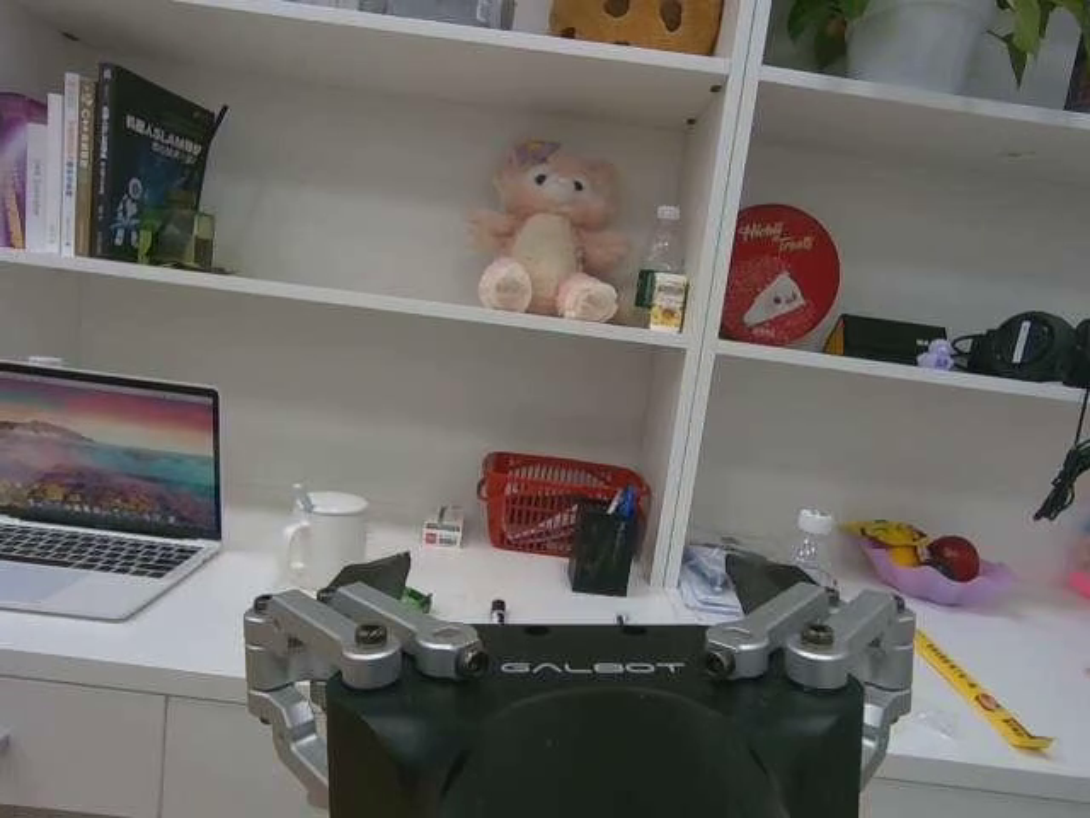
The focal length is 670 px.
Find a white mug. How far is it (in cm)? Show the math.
Location: (327, 537)
Endpoints: (285, 541), (365, 541)
Apparent span = 365 - 285 = 80 px
Physical span: about 9.1 cm
Depth = focal length * physical span / apparent span = 670 * 9.1 / 80 = 76.2 cm
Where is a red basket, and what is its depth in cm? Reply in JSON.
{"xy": [532, 493], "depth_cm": 95.9}
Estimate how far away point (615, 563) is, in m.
0.864
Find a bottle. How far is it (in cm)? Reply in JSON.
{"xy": [659, 290], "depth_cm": 91.6}
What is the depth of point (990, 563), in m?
1.089
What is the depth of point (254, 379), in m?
1.126
